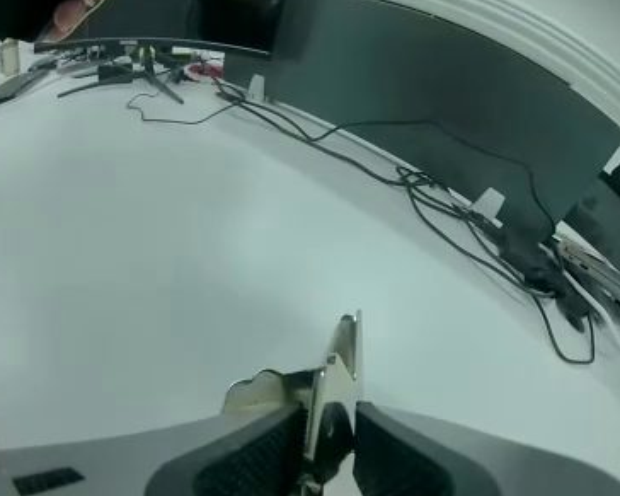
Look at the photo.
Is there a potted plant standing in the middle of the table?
No, there is no potted plant in the middle of the table.

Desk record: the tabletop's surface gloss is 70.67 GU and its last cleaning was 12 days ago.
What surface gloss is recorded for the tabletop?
The tabletop's recorded surface gloss is 70.67 GU.

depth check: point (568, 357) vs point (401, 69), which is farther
point (401, 69)

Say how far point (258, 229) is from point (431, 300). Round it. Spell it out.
eighteen centimetres

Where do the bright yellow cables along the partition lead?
The cables running along the partition are black, not bright yellow.

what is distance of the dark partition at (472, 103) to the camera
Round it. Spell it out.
thirty-four centimetres

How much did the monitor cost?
Can't tell from the photo.

